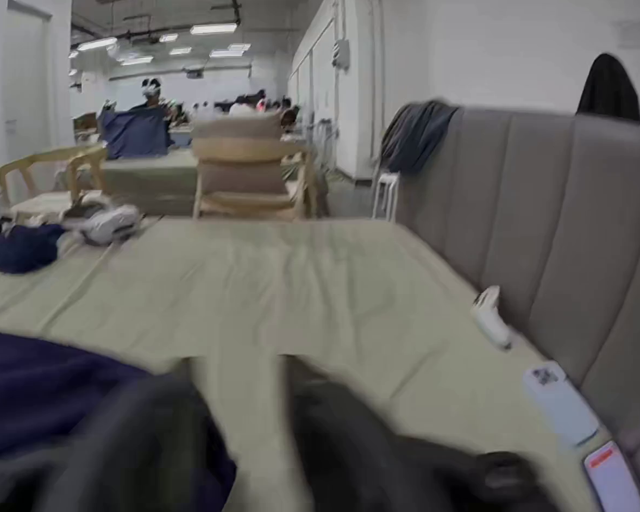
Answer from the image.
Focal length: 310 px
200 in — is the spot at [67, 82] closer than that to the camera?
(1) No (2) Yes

2

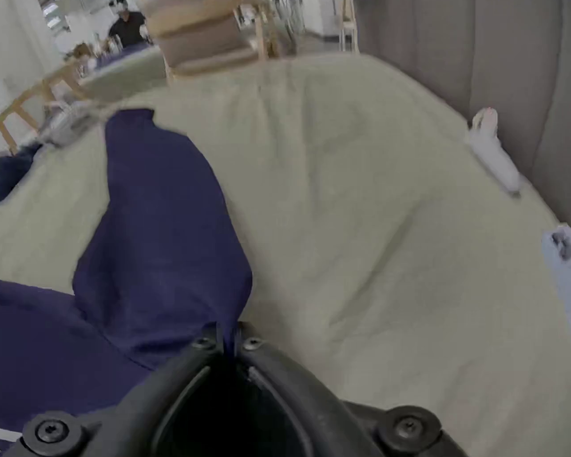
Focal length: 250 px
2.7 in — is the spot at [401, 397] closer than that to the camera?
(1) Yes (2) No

2

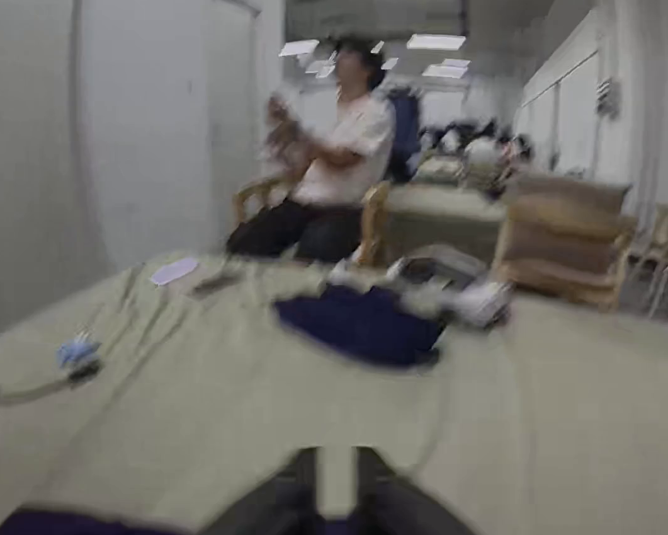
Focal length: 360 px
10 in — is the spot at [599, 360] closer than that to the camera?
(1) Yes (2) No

2

